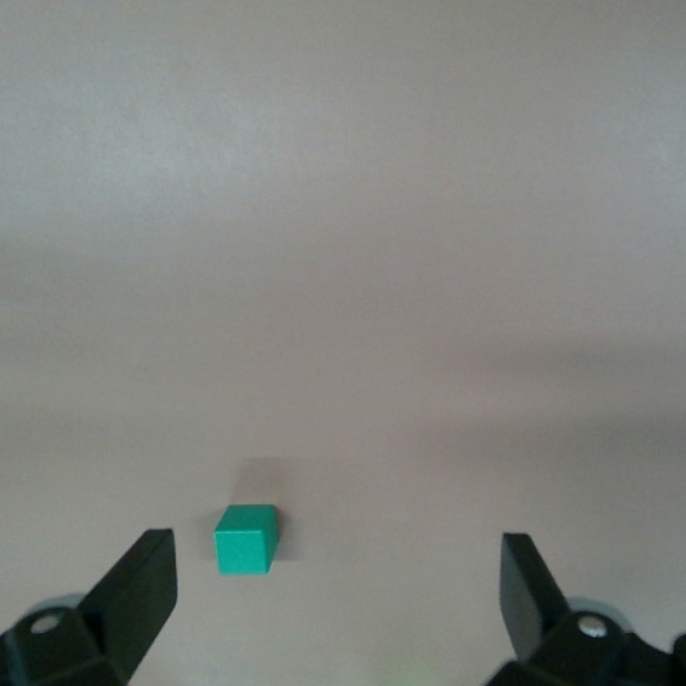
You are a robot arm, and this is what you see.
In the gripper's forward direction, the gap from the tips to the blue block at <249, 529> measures 350 mm.
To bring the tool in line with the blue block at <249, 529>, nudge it left.
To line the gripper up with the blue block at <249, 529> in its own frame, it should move 112 mm left and 159 mm down.
